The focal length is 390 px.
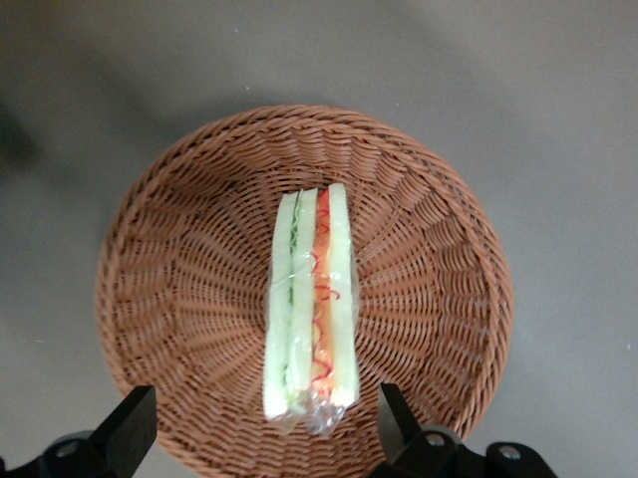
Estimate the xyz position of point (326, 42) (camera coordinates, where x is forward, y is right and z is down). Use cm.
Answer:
(29.3, 0.3, -15.4)

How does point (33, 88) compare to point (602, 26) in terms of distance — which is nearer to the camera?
point (602, 26)

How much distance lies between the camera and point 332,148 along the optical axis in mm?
269

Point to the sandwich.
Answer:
(311, 299)

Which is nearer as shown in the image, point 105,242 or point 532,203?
point 105,242

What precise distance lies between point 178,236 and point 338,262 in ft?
0.467

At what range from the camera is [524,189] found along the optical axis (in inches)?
11.80

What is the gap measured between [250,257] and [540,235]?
0.752 ft

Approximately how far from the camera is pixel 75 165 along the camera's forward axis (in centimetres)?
31.6

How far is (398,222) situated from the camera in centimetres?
29.7

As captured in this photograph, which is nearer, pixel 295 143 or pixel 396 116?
pixel 295 143

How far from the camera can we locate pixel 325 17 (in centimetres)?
29.0

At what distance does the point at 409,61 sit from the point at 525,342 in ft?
0.799

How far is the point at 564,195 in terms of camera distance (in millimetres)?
299

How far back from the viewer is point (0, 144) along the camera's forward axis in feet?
1.041

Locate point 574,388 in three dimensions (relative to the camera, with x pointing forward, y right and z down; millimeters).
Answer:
(320, 211, 121)

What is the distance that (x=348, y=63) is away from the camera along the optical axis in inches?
11.57

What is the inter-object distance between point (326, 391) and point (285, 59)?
0.241 m
